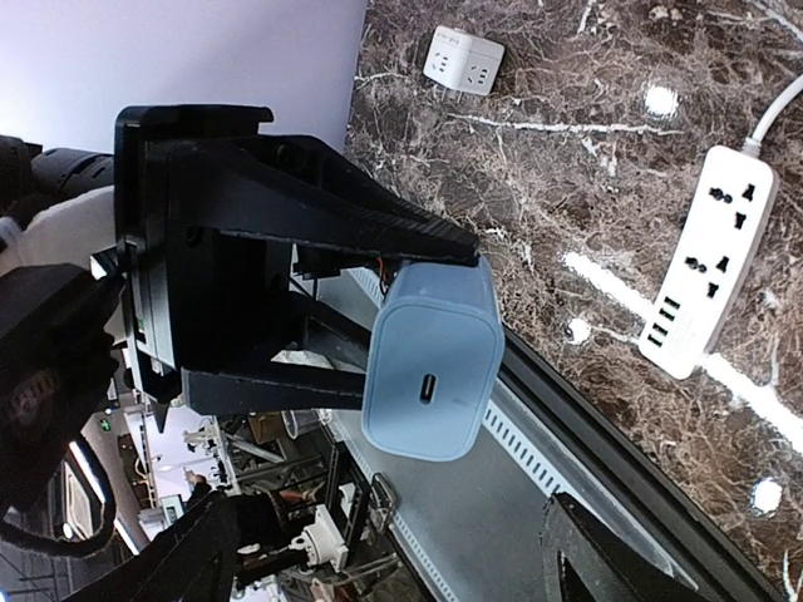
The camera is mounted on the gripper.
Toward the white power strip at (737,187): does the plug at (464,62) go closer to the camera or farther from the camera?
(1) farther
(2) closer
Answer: (2)
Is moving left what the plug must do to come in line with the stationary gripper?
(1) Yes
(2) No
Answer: (1)
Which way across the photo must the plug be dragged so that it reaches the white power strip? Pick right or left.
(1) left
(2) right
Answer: (2)
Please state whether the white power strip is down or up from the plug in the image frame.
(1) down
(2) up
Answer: (1)
